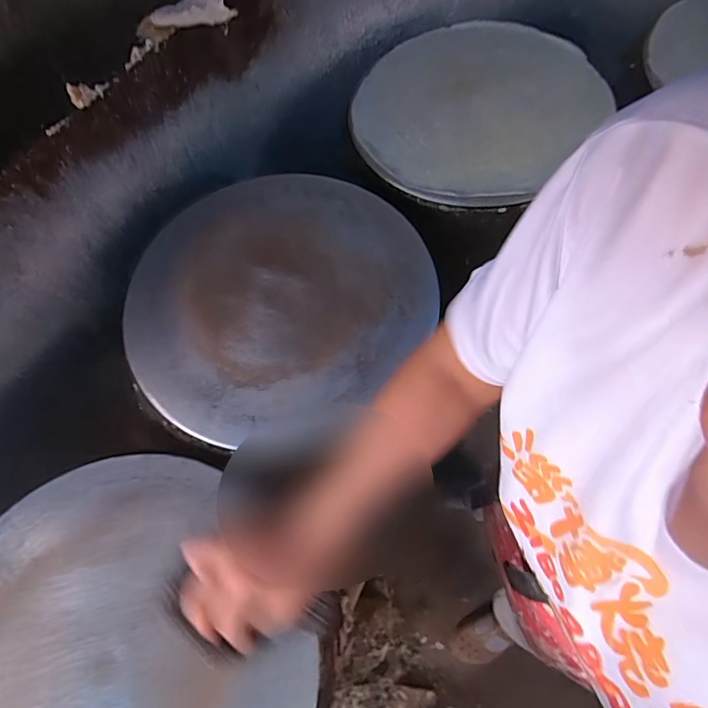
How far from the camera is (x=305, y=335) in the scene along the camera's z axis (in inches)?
21.61

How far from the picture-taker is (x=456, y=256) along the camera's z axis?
0.730 metres

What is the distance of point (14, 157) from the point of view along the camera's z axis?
1137 millimetres

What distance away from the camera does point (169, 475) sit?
503mm

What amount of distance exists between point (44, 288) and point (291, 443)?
397 mm

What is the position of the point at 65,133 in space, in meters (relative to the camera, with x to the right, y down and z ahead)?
(-0.332, -0.254, 0.549)

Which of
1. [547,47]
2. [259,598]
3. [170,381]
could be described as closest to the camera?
[259,598]

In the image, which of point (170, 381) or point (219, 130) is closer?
point (170, 381)

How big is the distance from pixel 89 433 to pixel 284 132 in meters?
0.630

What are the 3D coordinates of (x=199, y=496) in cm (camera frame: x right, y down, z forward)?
(-15.9, 14.6, 49.0)

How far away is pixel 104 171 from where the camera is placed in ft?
2.048

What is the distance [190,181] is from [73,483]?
1.565 feet

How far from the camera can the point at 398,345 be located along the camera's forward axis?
0.539 meters

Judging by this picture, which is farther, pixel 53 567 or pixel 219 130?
pixel 219 130

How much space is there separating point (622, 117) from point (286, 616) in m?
0.416

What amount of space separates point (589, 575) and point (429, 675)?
43.25 inches

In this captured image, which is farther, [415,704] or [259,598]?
[415,704]

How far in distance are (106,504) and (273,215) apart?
390 millimetres

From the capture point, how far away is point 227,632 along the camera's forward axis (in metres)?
0.396

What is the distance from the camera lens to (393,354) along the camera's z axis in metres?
0.538

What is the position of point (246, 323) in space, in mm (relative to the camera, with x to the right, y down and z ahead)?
(-127, -36, 559)

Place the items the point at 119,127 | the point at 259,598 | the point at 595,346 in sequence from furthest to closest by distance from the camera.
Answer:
1. the point at 119,127
2. the point at 259,598
3. the point at 595,346

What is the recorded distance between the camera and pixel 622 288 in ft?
0.748
